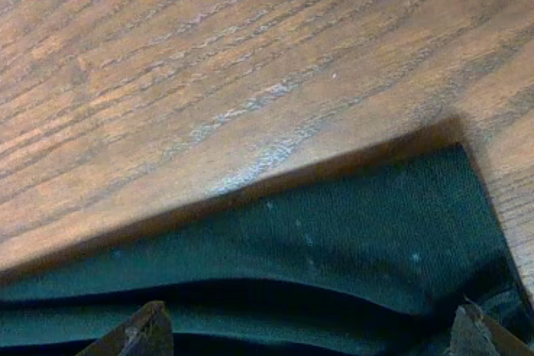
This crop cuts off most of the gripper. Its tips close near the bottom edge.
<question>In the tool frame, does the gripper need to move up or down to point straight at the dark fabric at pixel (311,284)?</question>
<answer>down</answer>
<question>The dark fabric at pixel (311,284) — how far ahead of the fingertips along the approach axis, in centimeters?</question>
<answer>9</answer>
